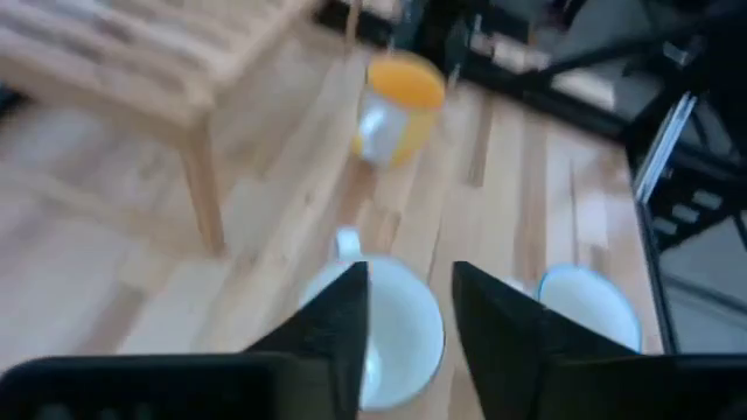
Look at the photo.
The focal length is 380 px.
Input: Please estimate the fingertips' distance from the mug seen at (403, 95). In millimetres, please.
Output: Looks like 335 mm.
